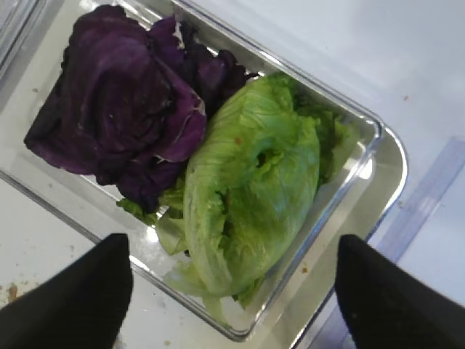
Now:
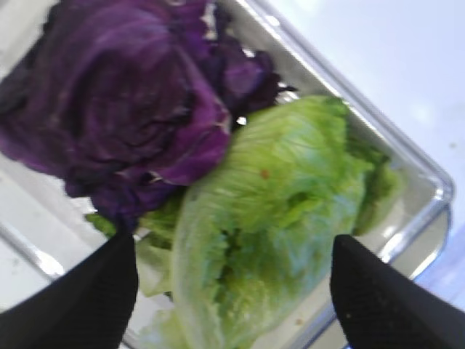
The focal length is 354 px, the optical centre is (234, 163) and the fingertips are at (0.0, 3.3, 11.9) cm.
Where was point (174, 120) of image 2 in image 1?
[163, 111]
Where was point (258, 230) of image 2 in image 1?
[242, 186]
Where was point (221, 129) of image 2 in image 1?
[199, 112]
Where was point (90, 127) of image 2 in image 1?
[106, 128]
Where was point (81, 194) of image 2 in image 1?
[110, 182]
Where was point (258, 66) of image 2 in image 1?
[222, 61]
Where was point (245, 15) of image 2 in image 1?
[205, 25]
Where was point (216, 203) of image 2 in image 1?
[208, 171]
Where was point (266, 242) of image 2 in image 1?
[250, 195]
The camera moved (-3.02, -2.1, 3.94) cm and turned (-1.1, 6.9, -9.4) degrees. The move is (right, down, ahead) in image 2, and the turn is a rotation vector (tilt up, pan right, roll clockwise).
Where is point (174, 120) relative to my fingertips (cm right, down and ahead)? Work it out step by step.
Match in image 1: (163, 111)
Lens distortion: small
Without the rotation = (163, 111) rotated by (1.1, -6.9, 9.4) degrees = (128, 87)
Shift in x = 128 - 174 = -46 px
Pixels from centre = 128 - 234 = -106 px
Depth = (focal length · move right - pixels from centre · move ahead) / shift = (354 · (-3.02) - (-106) · 3.94) / (-46) = (-1069.08 - (-417.64)) / (-46) = -651.44 / (-46) = 14.2 cm
Right of the camera = (x - centre x) · depth / focal length = (174 - 234) · 14.2 / 354 = -2.4 cm
Down from the camera = (y - centre y) · depth / focal length = (120 - 163) · 14.2 / 354 = -1.7 cm
Offset = (right, down, depth) - fingertips = (-2.4, -1.7, 14.2) - (0.0, 3.3, 11.9) = (-2.4, -5.0, 2.3) cm
Between the fingers? no
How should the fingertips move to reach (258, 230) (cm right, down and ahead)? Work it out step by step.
Match in image 1: (242, 186)
Lens distortion: small
Without the rotation = (242, 186) rotated by (1.1, -6.9, 9.4) degrees = (196, 177)
Shift in x = 196 - 258 = -62 px
Pixels from centre = 196 - 234 = -38 px
Depth = (focal length · move right - pixels from centre · move ahead) / shift = (354 · (-3.02) - (-38) · 3.94) / (-62) = (-1069.08 - (-149.72)) / (-62) = -919.36 / (-62) = 14.8 cm
Right of the camera = (x - centre x) · depth / focal length = (258 - 234) · 14.8 / 354 = 1.0 cm
Down from the camera = (y - centre y) · depth / focal length = (230 - 163) · 14.8 / 354 = 2.8 cm
Offset = (right, down, depth) - fingertips = (1.0, 2.8, 14.8) - (0.0, 3.3, 11.9) = (1.0, -0.5, 2.9) cm
Between the fingers? no
